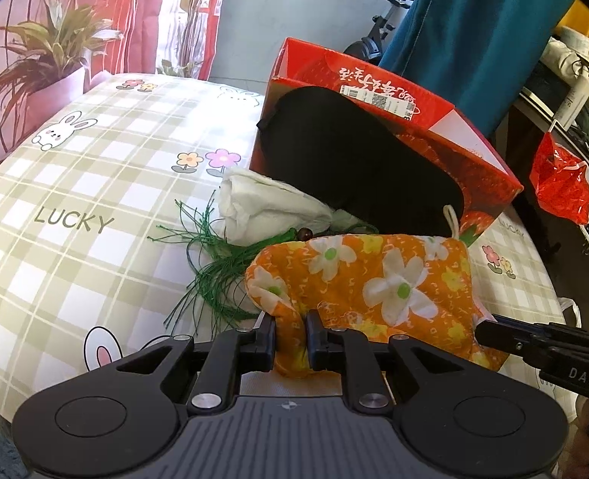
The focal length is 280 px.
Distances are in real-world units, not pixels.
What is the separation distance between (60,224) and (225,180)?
0.167 m

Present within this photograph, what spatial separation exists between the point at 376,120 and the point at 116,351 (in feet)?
0.883

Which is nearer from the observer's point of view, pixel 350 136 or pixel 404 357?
pixel 404 357

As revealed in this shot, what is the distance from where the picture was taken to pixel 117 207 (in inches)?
9.16

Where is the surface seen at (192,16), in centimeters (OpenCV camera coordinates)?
(-28.8, -64.6, 59.3)

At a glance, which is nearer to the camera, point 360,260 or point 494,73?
point 360,260

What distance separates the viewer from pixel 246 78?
179.2 cm

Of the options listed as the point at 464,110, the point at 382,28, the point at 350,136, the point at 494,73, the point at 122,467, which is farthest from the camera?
the point at 382,28

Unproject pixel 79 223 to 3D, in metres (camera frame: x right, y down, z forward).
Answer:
(-0.198, -0.016, 0.208)

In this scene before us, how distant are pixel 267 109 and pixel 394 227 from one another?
6.21 inches

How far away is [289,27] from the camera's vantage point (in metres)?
1.530

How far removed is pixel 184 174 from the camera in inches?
11.19

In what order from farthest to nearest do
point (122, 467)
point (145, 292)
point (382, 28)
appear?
point (382, 28) > point (145, 292) > point (122, 467)

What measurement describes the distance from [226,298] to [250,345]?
124mm

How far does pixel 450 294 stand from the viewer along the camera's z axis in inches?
6.97

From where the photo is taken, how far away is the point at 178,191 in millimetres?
267

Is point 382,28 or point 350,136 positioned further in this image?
point 382,28

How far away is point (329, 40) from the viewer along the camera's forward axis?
1.625m

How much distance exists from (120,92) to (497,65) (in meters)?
0.686

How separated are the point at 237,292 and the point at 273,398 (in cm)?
16.5

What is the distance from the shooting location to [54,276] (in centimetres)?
17.1

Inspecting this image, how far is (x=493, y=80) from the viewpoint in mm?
387

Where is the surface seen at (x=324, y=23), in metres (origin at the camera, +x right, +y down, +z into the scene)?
(0.208, -1.470, 1.521)
